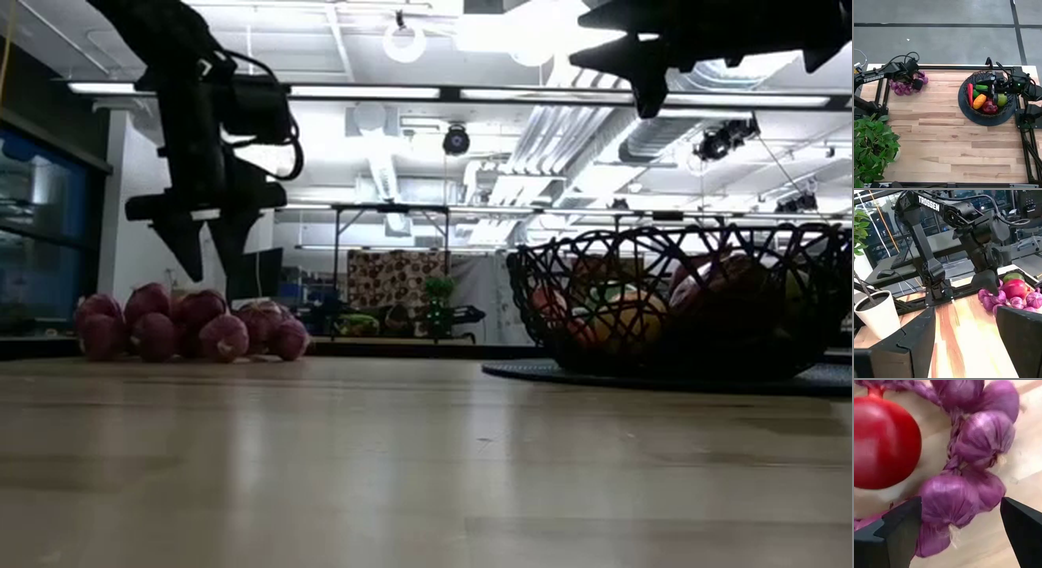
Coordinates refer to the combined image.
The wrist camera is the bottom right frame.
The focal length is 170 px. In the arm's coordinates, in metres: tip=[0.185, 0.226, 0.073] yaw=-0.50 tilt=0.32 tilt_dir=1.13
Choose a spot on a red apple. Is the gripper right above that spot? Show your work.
Red apple: at (873, 441)
Where the gripper would land: (963, 500)
Gap right in the image ≈ -0.066 m
Gap up in the image ≈ 0.043 m
Image right, in the arm's axes = (cos(yaw), sin(yaw)) = (cos(-0.50), sin(-0.50)) = (0.878, -0.479)
Image up, in the arm's axes = (-sin(yaw), cos(yaw)) = (0.479, 0.878)
Move = gap right × image right + gap up × image up = -0.066 × (0.878, -0.479) + 0.043 × (0.479, 0.878) = (-0.037, 0.069) m
New position = tip + move = (0.185, 0.226) + (-0.037, 0.069) = (0.148, 0.295) m
Length of the move = √((-0.037)² + 0.069²) = 0.078 m
Lined up (within 0.02 m)? 0.078 ≥ 0.02, so no
